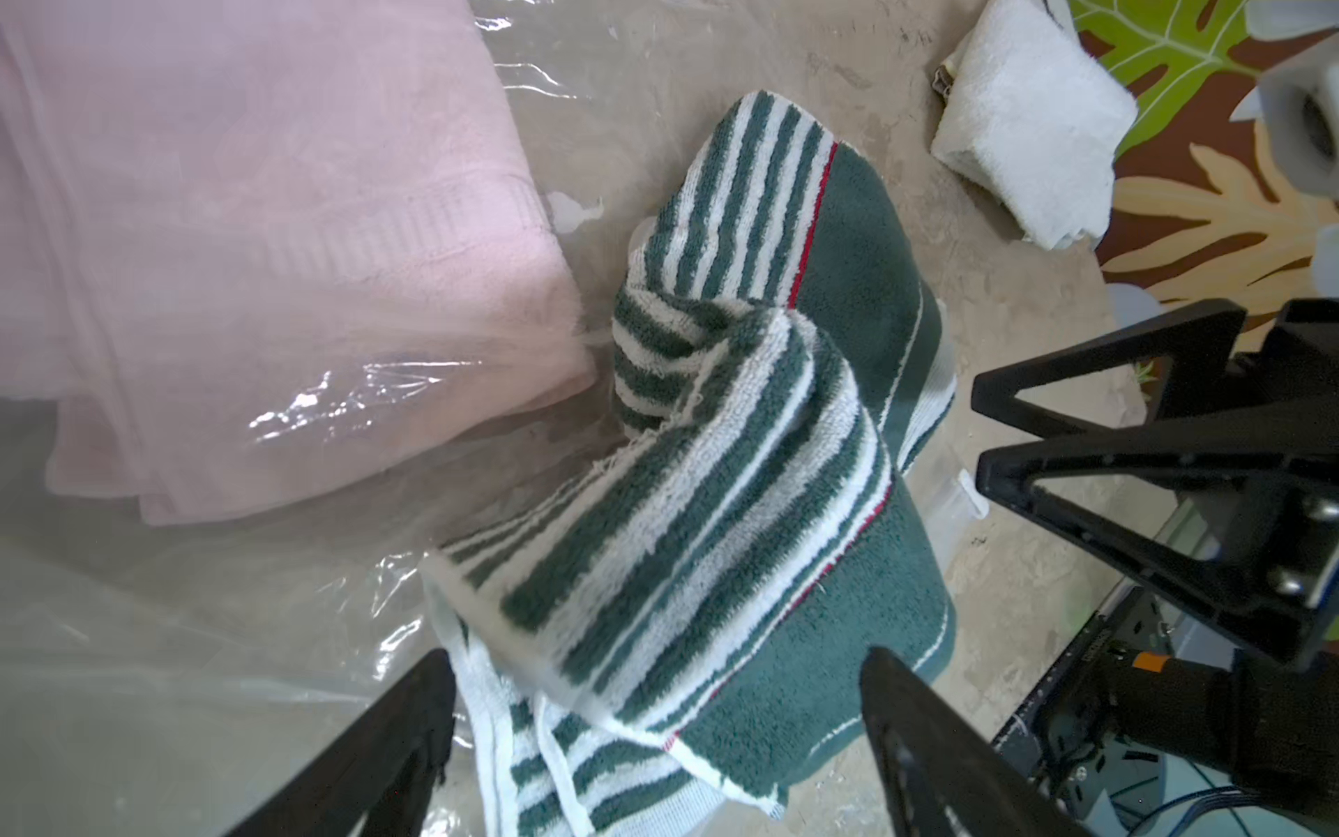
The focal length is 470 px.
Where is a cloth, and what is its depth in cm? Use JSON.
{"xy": [630, 600], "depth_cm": 12.3}
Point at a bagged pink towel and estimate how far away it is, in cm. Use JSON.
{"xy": [225, 158], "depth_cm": 15.4}
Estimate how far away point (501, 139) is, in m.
0.20
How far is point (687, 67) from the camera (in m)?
0.28
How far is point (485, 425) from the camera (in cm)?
20.6
